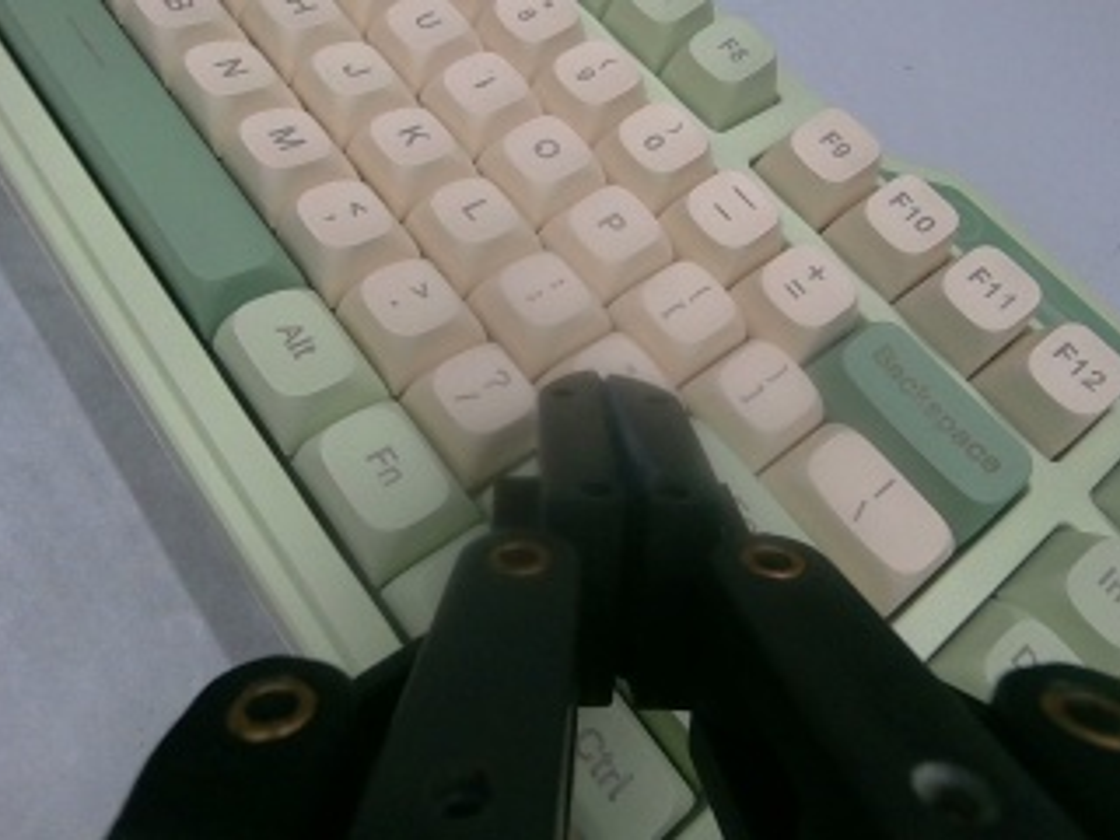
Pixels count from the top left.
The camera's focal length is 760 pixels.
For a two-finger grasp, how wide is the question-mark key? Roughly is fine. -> approximately 16 millimetres
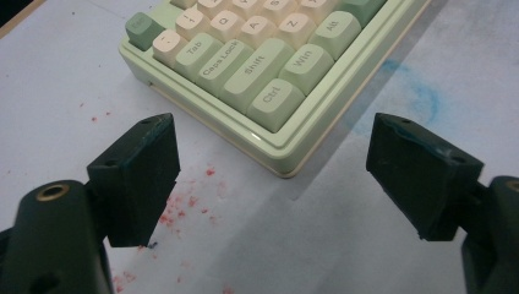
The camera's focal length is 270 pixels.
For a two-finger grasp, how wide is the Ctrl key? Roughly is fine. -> approximately 22 millimetres
